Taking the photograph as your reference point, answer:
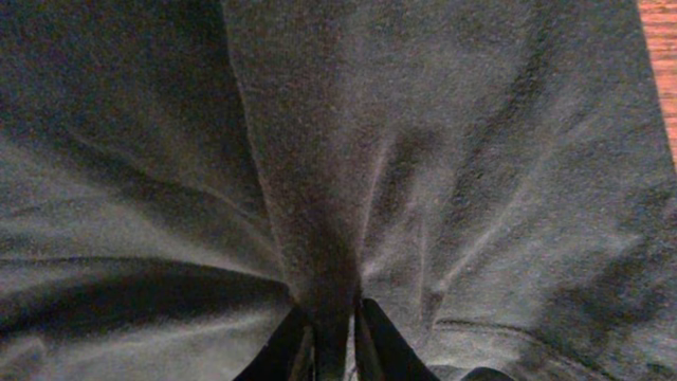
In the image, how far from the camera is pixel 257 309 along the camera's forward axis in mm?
124

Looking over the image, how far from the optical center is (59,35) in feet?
0.289

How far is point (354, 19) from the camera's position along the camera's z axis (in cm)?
8.5

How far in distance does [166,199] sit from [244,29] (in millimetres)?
58

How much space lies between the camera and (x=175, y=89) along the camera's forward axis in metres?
0.095

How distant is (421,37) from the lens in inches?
3.44

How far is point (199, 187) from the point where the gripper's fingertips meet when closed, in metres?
0.058

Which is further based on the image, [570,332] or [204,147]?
[570,332]

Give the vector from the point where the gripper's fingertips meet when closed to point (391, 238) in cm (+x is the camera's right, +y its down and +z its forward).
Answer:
(1.9, -1.8, 2.2)

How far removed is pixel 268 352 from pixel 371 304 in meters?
0.032

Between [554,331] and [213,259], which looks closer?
[213,259]

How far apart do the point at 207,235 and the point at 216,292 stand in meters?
0.024

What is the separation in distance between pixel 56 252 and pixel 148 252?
0.100 ft

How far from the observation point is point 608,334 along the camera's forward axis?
5.95 inches

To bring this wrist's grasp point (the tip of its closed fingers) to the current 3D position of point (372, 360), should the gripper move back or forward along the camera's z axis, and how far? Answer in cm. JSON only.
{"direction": "back", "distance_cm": 3.2}

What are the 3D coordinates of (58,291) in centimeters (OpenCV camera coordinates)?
(-10.0, 3.7, 12.3)

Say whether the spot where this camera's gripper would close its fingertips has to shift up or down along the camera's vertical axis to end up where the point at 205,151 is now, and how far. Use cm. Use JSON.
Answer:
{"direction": "up", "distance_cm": 4.6}

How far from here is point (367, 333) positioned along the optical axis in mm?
71

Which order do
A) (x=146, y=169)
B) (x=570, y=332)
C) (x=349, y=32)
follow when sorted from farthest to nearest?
(x=570, y=332), (x=146, y=169), (x=349, y=32)

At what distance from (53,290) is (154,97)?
0.280 ft

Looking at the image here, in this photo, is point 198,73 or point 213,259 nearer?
point 198,73

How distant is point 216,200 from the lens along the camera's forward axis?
0.112 meters

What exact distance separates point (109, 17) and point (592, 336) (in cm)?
21.6

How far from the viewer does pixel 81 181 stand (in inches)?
4.15

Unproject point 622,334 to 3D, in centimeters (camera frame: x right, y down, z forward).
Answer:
(12.6, 6.4, 14.9)

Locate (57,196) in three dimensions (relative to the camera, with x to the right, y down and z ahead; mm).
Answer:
(-88, 2, 107)

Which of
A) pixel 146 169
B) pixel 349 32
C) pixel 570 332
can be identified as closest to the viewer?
pixel 349 32
